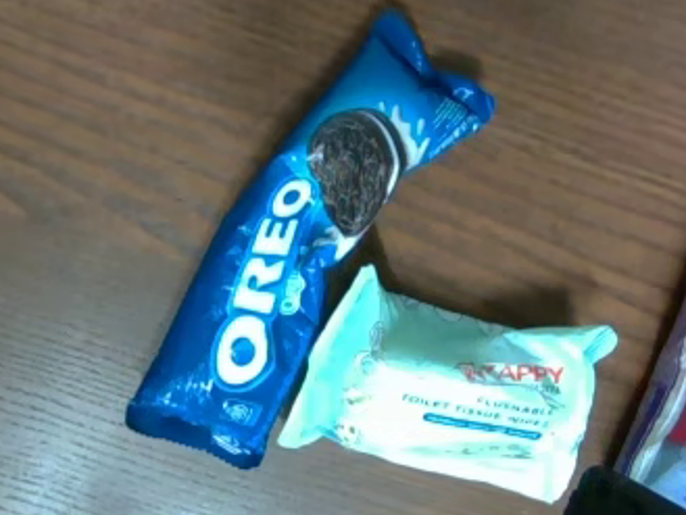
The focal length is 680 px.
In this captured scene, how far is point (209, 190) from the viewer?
11.28 inches

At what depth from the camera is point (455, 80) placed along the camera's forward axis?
0.921 feet

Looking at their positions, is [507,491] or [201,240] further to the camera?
[507,491]

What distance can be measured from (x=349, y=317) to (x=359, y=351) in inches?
0.54

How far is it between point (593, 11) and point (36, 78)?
240 mm

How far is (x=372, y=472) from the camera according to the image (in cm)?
30.5

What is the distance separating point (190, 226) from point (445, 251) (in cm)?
11.1

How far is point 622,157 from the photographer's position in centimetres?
31.6

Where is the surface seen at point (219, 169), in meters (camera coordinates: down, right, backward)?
(-0.038, -0.053, -0.287)

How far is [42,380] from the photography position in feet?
0.914

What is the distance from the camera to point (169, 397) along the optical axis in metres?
0.268

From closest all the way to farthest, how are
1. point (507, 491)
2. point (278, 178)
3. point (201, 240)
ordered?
point (278, 178) < point (201, 240) < point (507, 491)

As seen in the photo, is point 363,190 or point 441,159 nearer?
point 363,190

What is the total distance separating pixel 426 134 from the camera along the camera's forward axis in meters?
0.272

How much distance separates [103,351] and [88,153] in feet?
0.281

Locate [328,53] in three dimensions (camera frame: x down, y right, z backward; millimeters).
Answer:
(-87, -7, -292)

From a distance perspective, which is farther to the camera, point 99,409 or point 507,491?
point 507,491

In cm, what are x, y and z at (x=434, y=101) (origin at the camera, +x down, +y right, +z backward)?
(-6.1, 3.5, -27.5)

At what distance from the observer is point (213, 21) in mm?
283

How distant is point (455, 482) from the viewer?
0.312 meters

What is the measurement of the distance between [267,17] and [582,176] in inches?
6.01

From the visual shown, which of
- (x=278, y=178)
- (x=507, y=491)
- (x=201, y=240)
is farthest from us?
(x=507, y=491)

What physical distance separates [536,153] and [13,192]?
0.227m
